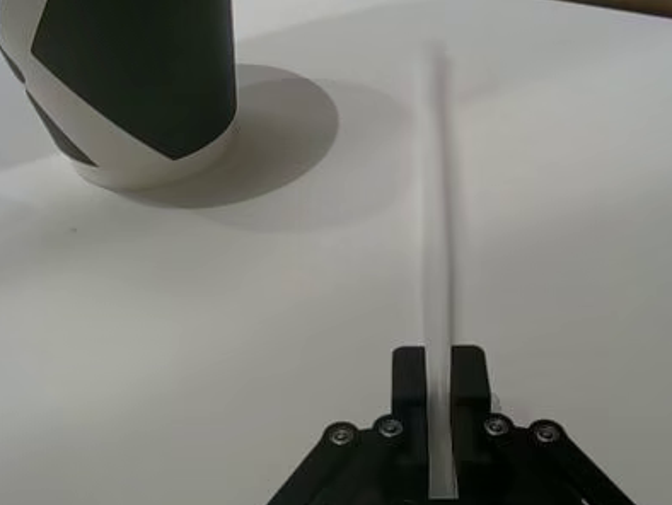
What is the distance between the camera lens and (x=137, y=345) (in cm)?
20.0

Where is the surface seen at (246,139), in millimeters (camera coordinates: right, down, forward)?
(-34, -44, 266)

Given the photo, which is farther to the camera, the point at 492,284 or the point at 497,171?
the point at 497,171

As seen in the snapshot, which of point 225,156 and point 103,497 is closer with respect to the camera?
point 103,497

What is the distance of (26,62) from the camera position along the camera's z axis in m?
0.205

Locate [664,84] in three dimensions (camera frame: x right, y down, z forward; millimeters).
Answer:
(144, -74, 283)

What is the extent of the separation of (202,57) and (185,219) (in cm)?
5.4

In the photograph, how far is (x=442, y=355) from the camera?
18.9cm

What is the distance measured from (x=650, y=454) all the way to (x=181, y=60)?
178mm

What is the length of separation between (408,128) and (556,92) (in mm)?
70

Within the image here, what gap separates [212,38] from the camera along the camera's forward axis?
0.221 meters

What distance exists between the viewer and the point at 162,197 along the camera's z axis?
0.802 ft

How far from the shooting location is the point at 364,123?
0.271 m

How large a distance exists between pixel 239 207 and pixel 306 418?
8.9 cm

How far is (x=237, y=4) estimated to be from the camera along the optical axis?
0.348 metres

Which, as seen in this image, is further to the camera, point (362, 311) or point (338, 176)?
point (338, 176)

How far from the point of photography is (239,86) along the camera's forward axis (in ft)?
0.963
